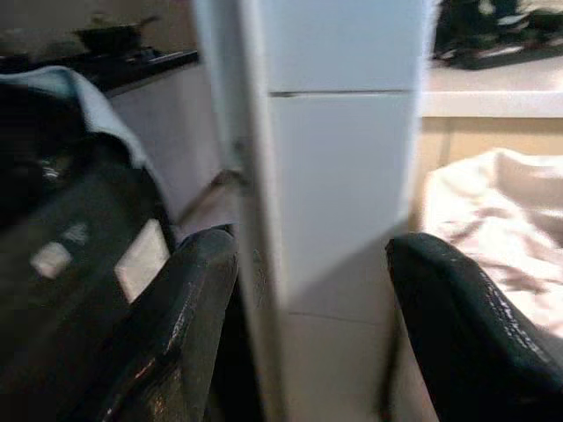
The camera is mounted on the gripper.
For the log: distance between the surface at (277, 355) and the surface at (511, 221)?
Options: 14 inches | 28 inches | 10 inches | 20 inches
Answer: 14 inches
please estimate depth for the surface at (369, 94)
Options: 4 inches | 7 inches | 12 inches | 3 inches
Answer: 12 inches
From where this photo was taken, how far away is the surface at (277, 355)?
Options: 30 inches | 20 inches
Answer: 20 inches
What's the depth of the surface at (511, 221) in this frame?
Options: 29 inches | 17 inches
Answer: 17 inches
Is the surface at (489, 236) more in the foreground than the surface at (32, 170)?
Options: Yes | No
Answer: No
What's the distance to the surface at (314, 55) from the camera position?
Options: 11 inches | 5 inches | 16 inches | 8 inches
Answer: 11 inches
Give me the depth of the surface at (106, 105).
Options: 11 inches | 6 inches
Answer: 11 inches
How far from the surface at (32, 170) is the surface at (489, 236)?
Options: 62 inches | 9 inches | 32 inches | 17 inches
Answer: 17 inches
